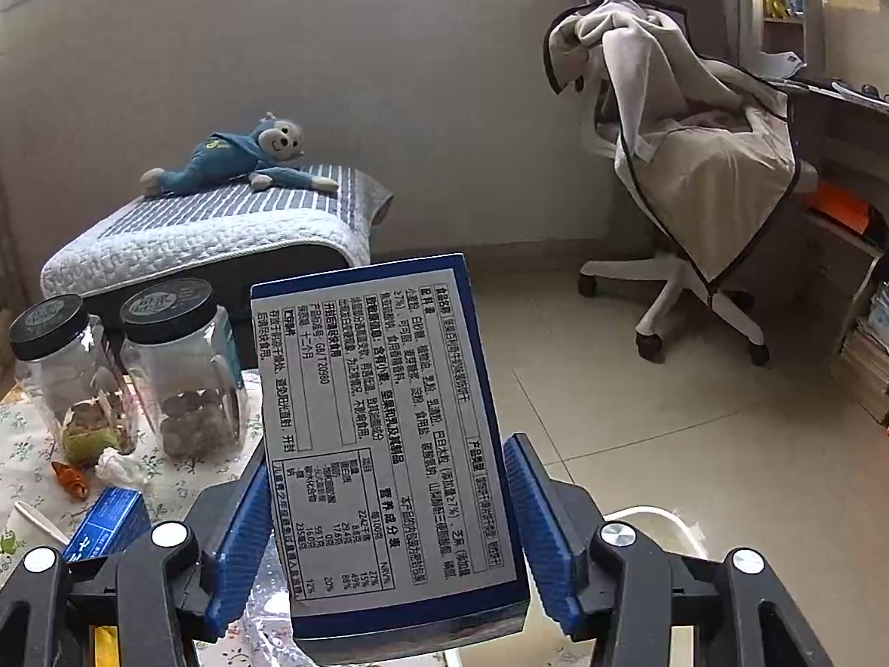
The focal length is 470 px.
- Could you estimate how far the flat rectangular blue carton seen at (386, 434) is from the camera?
- approximately 105 mm
- Give your best guess for how wide the flat rectangular blue carton seen at (386, 434) is.
- approximately 55 mm
